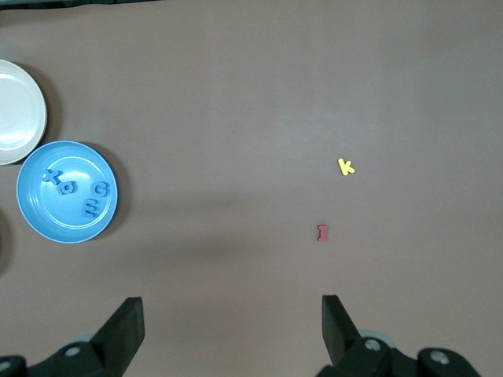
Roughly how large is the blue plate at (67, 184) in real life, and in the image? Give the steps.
True size ≈ 19.7 cm
Edges: (67, 141), (67, 243)
Size in pixels = 243 − 141 = 102 px
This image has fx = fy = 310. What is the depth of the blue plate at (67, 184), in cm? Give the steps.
Distance = focal length × true size / size in pixels = 310 × 19.7 / 102 = 59.9 cm
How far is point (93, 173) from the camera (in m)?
0.595
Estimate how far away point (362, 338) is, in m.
0.109
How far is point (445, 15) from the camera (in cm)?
55.3
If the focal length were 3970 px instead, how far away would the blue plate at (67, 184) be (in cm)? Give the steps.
Distance = focal length × true size / size in pixels = 3970 × 19.7 / 102 = 766.8 cm
